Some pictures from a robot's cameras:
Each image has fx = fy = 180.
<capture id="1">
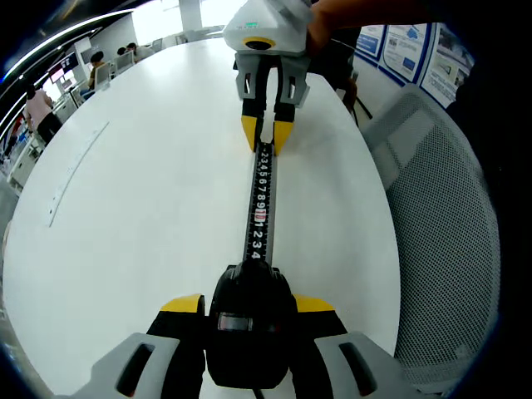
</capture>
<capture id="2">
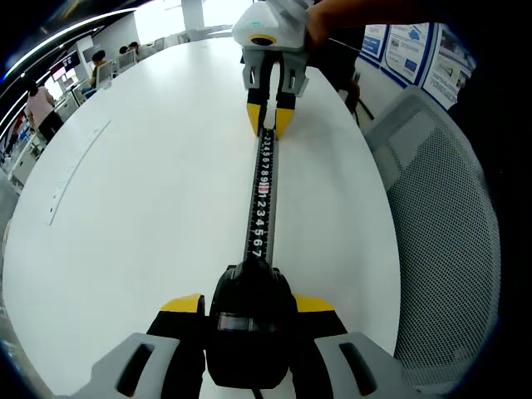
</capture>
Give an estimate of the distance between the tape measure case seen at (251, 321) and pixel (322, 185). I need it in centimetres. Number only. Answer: 17.6
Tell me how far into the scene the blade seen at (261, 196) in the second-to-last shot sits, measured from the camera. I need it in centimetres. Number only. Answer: 18.8
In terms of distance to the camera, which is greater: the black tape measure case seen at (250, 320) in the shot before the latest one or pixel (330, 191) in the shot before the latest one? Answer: pixel (330, 191) in the shot before the latest one
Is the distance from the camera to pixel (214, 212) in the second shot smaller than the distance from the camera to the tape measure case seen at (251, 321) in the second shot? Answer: no
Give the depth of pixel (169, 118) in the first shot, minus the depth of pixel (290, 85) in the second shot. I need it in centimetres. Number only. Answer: 9.2
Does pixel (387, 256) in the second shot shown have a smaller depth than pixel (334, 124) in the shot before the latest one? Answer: yes
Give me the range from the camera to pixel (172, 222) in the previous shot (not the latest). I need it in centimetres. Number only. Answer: 17.7
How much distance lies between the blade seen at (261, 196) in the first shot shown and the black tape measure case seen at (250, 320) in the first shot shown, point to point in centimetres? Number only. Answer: 13.3
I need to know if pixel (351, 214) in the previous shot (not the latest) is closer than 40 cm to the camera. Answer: yes
